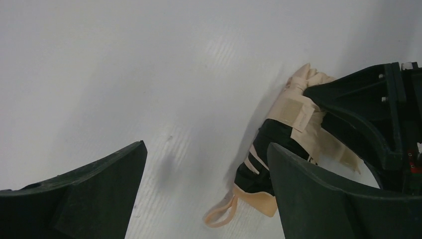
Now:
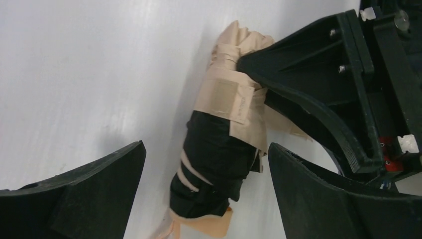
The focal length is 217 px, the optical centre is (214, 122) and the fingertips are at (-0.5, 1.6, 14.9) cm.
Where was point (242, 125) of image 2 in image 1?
[301, 133]
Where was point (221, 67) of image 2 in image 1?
[292, 92]
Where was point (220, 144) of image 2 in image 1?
[282, 143]
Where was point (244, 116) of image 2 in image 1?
[303, 127]
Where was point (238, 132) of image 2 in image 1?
[297, 137]
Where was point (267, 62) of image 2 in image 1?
[328, 92]
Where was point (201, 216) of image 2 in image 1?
[257, 192]
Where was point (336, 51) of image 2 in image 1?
[380, 87]
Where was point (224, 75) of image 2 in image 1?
[294, 97]
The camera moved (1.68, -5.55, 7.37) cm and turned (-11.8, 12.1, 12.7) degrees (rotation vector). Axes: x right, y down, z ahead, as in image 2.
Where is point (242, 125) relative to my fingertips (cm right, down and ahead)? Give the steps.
Match in image 1: (301, 133)
Lens distortion: small
Corrected for the turn = (301, 133) rotated by (11.8, -12.1, -12.7) degrees = (248, 75)
Disparity in y = 75 - 125 = -50 px
Pixels from centre = 75 - 122 = -47 px
Depth = (focal length · move down - pixels from centre · move ahead) / disparity = (217 · (-5.55) - (-47) · 7.37) / (-50) = (-1204.35 - (-346.39)) / (-50) = -857.96 / (-50) = 17.2 cm
Right of the camera = (x - centre x) · depth / focal length = (242 - 214) · 17.2 / 217 = 2.2 cm
Down from the camera = (y - centre y) · depth / focal length = (125 - 122) · 17.2 / 217 = 0.2 cm
Offset = (right, down, depth) - fingertips = (2.2, 0.2, 17.2) - (-0.5, 1.6, 14.9) = (2.7, -1.4, 2.3) cm
Is that point where the fingertips would close? no
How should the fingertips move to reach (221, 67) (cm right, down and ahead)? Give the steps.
Match in image 1: (292, 92)
Lens distortion: small
Corrected for the turn = (292, 92) rotated by (11.8, -12.1, -12.7) degrees = (233, 35)
Disparity in y = 35 - 67 = -32 px
Pixels from centre = 35 - 122 = -87 px
Depth = (focal length · move down - pixels from centre · move ahead) / disparity = (217 · (-5.55) - (-87) · 7.37) / (-32) = (-1204.35 - (-641.19)) / (-32) = -563.16 / (-32) = 17.6 cm
Right of the camera = (x - centre x) · depth / focal length = (221 - 214) · 17.6 / 217 = 0.6 cm
Down from the camera = (y - centre y) · depth / focal length = (67 - 122) · 17.6 / 217 = -4.5 cm
Offset = (right, down, depth) - fingertips = (0.6, -4.5, 17.6) - (-0.5, 1.6, 14.9) = (1.1, -6.1, 2.7) cm
Is that point where the fingertips would close? no
